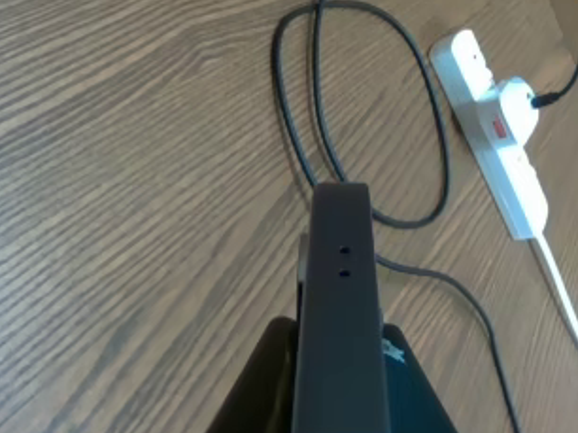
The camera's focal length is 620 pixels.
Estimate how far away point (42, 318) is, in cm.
24.1
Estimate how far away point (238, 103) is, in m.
0.353
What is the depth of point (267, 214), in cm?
34.8
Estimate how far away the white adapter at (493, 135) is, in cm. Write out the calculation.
Real size ≈ 6.3 cm
Edge pixels: (471, 146), (536, 115)
Apparent size = √((536 - 471)² + (146 - 115)²) = 72 px
Depth = focal length · real size / apparent size = 620 · 6.3 / 72 = 54.2 cm
